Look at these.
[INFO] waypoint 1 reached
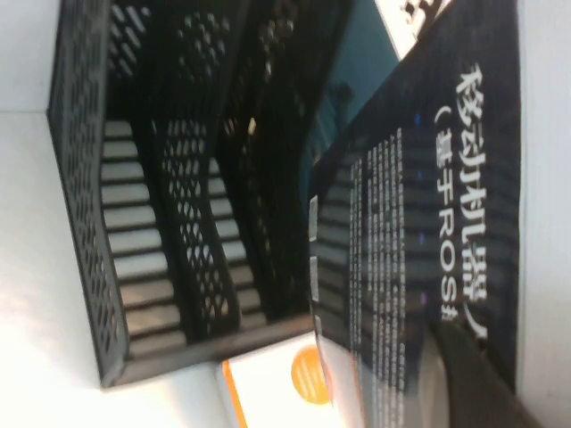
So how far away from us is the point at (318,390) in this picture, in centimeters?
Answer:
48.9
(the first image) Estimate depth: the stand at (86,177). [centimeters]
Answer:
38.3
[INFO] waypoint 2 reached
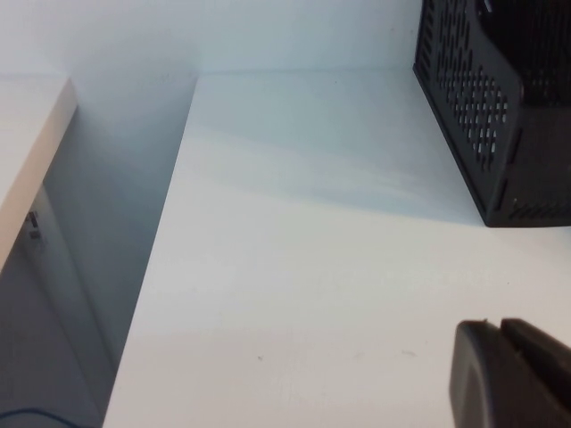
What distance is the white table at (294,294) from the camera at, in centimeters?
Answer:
34.4
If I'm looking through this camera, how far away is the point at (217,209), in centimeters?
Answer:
41.8
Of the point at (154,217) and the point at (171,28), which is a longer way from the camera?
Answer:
point at (154,217)
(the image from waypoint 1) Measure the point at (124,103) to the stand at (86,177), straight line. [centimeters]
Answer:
14.4
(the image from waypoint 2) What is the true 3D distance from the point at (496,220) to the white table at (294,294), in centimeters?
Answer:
15.8
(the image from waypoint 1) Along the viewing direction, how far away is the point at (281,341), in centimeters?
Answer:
49.6
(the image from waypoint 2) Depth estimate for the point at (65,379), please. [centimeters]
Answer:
70.6
